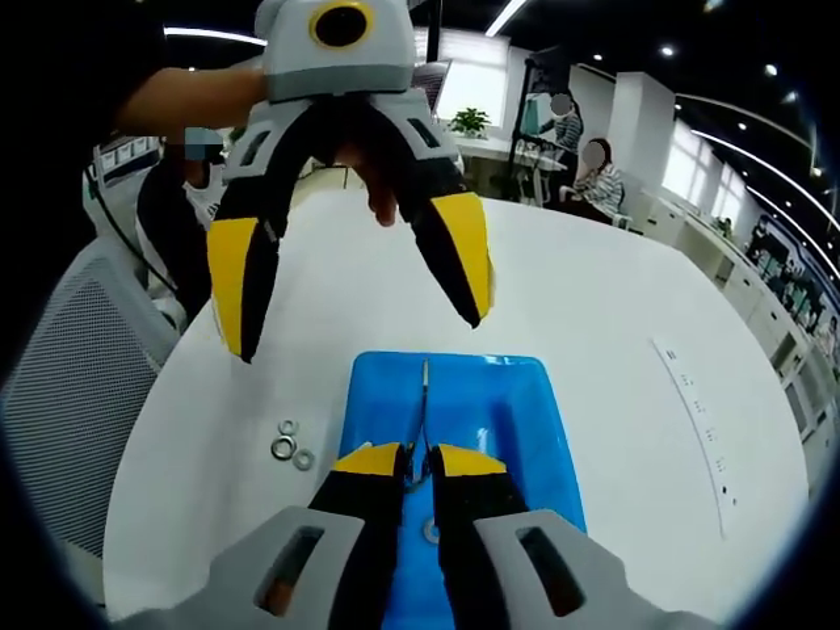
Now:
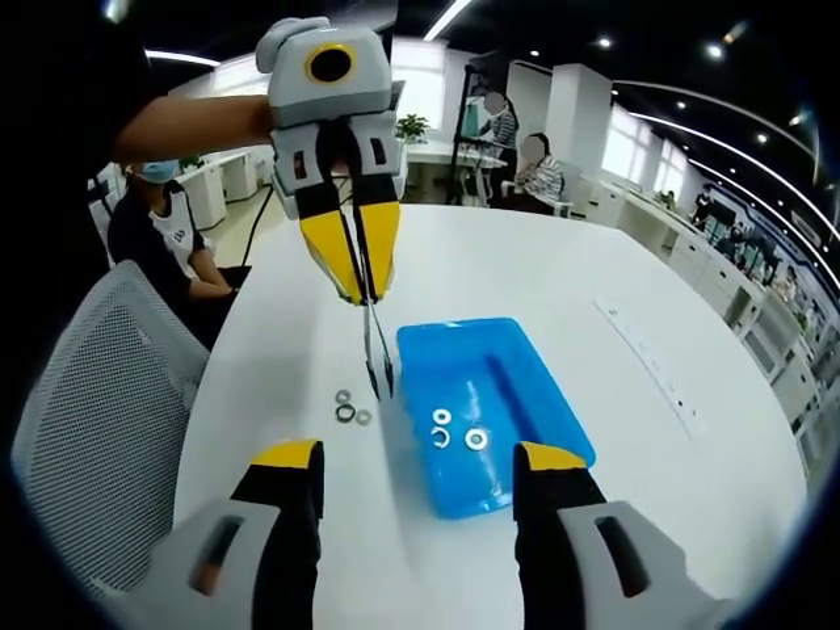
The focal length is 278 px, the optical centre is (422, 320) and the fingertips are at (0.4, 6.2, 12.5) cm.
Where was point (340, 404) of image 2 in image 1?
[283, 437]
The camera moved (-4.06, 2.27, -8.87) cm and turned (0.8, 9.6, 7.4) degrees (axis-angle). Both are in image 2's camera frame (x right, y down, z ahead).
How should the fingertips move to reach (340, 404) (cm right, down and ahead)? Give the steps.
Match in image 1: (283, 437)
Lens distortion: too large to triangulate
Depth ≈ 24.0 cm
Right of the camera ≈ -7.6 cm
Down from the camera ≈ 7.8 cm
From the fingertips = (right, down, depth) - fingertips = (-7.6, 7.8, 24.0) - (0.4, 6.2, 12.5) = (-8.0, 1.6, 11.5) cm
Would closing now pinch that exact spot? no
